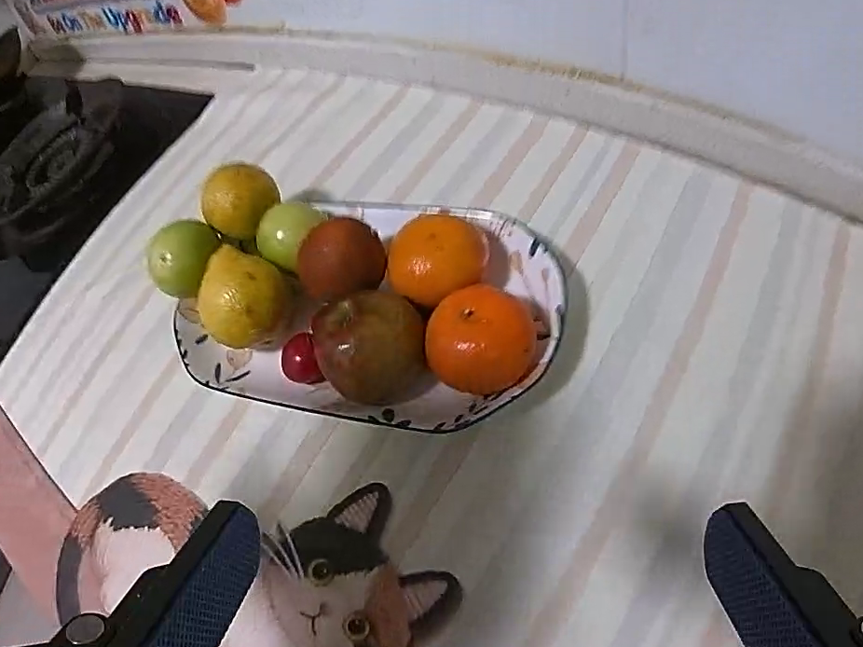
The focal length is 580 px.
Question: If the image were rotated by two quarter turns, would the green apple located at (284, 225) sit on the right or left?
Answer: right

Question: Which border of the frame, left or right, lies nearest the green apple?
Answer: left

Question: In a top-to-bottom list of what's in the photo, would the green apple be placed ahead of the brownish fruit located at (372, 334)?
Answer: yes

Question: If a loop walks image rows from top to bottom, which of the brownish fruit located at (372, 334) or the green apple does it hit first?
Answer: the green apple

